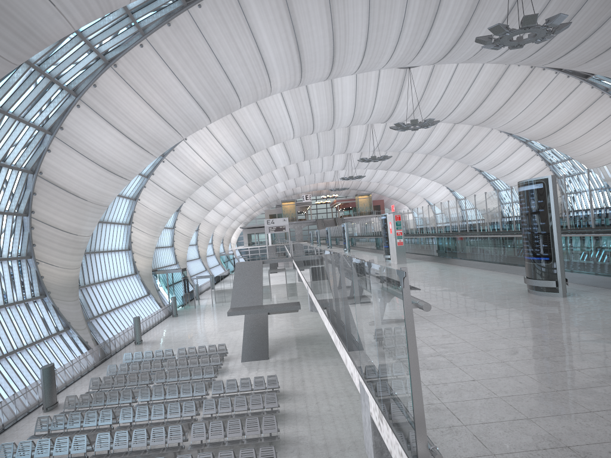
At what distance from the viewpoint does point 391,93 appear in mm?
46126

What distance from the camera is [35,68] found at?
2111 centimetres

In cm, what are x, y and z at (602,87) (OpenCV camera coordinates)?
(2500, -1189, 4457)

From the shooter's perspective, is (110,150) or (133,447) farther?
(110,150)

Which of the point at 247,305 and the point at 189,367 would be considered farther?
the point at 247,305

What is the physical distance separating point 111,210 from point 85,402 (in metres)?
22.6

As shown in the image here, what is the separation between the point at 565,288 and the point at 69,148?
25.4 m

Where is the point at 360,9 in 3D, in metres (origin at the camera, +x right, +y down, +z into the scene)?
(2.84, -11.28, 27.21)

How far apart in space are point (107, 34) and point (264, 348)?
1720 centimetres

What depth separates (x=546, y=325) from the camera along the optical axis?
6.12 meters

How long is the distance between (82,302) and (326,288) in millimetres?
30581

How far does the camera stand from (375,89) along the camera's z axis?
149ft

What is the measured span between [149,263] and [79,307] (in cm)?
1788

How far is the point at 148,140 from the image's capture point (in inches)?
1182

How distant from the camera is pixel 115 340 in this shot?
33.8 meters

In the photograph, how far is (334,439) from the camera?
53.0 feet

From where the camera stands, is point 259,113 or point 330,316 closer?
point 330,316

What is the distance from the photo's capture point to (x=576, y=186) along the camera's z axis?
39.7 feet

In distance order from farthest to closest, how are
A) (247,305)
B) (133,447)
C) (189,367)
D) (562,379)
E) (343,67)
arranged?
(343,67), (247,305), (189,367), (133,447), (562,379)

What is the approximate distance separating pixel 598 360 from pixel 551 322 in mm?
1823

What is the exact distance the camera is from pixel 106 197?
31.4 meters

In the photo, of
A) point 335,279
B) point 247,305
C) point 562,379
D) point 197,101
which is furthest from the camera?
point 197,101

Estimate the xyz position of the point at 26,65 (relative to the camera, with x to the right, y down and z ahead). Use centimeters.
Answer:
(-1091, -638, 2070)
